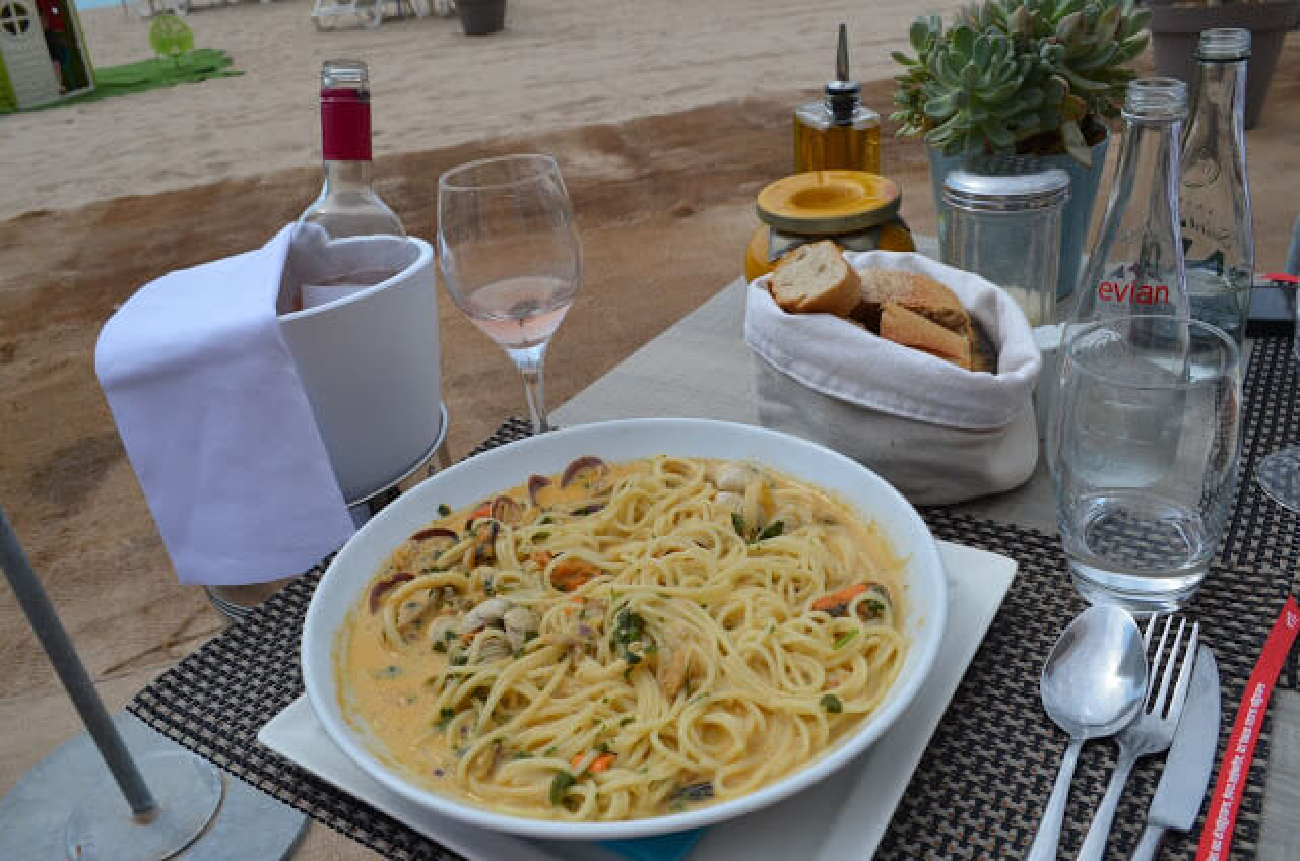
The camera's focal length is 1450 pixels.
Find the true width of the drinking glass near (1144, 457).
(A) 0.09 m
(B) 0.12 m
(A) 0.09 m
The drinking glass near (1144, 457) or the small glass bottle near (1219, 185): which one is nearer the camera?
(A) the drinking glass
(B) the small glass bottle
(A) the drinking glass
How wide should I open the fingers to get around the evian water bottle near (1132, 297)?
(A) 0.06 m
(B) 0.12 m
(A) 0.06 m
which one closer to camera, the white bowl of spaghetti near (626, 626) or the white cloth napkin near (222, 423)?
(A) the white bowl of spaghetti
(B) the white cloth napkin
(A) the white bowl of spaghetti
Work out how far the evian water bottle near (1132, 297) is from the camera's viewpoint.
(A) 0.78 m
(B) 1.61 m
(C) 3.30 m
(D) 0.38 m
(A) 0.78 m
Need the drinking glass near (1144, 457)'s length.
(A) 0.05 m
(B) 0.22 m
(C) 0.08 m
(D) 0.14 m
(D) 0.14 m
